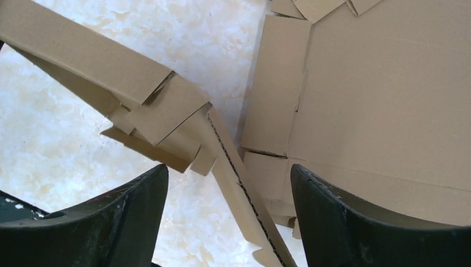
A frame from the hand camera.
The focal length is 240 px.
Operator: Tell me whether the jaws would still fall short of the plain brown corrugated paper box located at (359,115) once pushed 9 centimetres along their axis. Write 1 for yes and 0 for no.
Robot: 1
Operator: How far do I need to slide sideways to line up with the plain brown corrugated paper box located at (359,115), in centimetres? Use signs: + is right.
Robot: +16.9
